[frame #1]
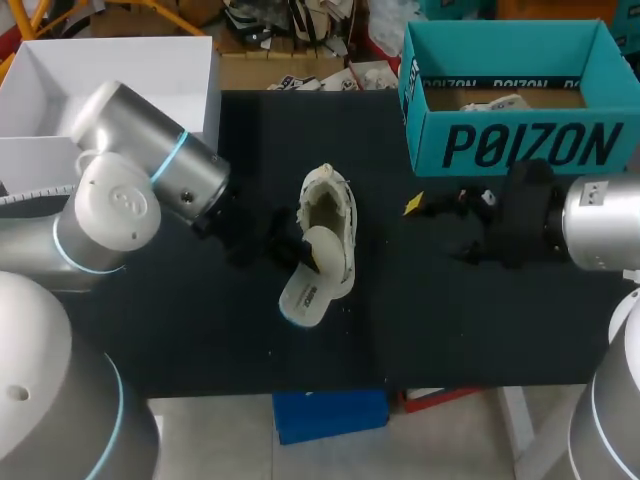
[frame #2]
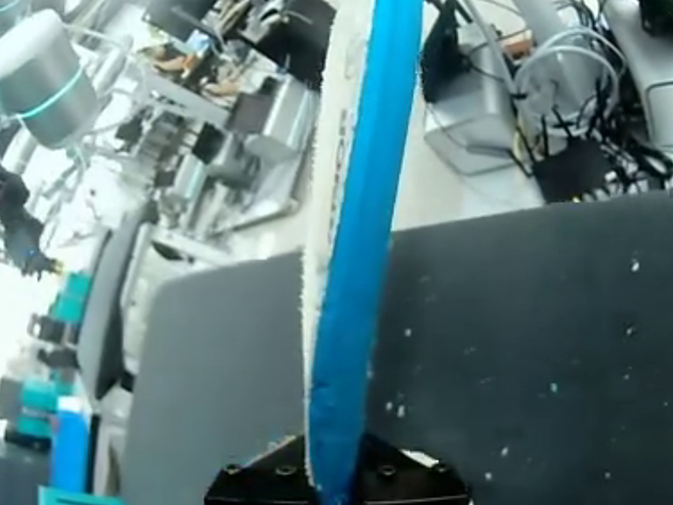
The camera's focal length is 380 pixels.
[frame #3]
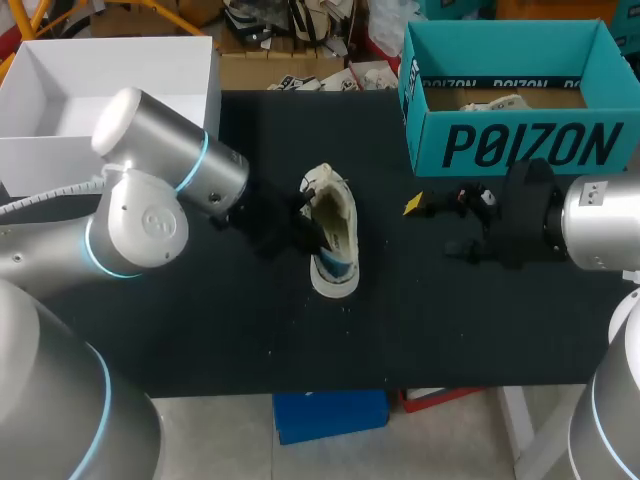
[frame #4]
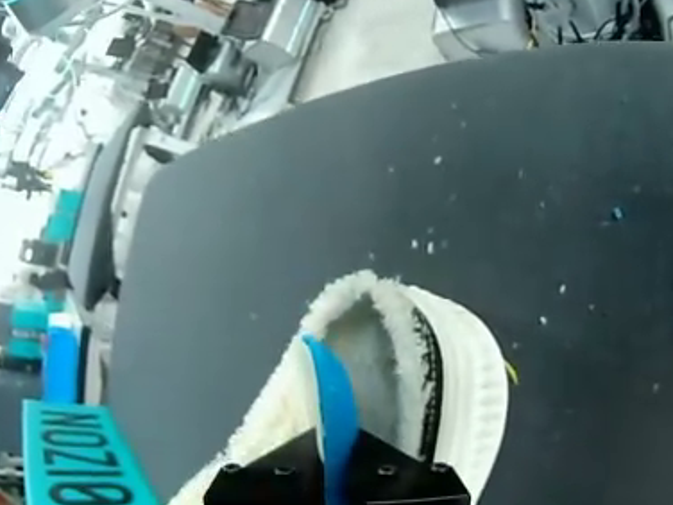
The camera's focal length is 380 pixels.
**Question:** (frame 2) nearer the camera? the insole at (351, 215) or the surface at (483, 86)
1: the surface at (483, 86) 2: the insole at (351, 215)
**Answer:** 2

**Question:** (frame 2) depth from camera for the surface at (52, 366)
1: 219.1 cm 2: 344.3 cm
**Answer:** 2

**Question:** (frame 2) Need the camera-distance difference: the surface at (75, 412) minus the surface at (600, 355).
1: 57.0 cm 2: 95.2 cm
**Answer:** 2

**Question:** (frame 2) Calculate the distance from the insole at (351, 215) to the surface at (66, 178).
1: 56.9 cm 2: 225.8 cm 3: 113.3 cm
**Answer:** 2

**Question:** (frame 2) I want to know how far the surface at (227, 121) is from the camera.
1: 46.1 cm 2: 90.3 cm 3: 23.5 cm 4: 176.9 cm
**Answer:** 4

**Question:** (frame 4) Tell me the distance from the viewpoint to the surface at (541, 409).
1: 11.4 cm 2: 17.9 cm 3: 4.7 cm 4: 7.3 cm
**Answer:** 1

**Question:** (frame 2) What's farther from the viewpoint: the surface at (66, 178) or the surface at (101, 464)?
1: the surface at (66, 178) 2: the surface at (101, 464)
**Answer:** 1

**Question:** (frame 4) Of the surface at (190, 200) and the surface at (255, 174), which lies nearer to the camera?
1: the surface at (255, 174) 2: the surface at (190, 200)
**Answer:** 1

